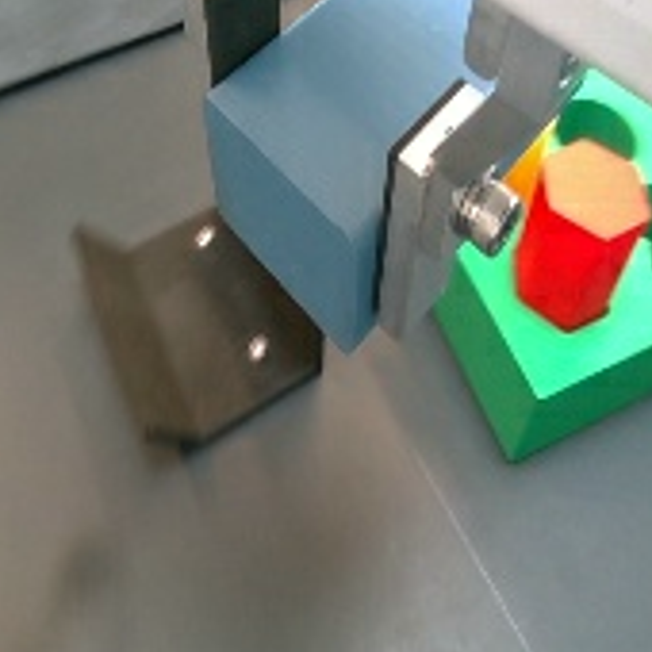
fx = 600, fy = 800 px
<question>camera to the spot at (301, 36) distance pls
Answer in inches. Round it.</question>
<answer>about 5 inches</answer>
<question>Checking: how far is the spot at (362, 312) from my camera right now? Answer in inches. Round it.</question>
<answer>about 5 inches</answer>
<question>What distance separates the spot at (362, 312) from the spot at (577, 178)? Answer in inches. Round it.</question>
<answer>about 8 inches</answer>
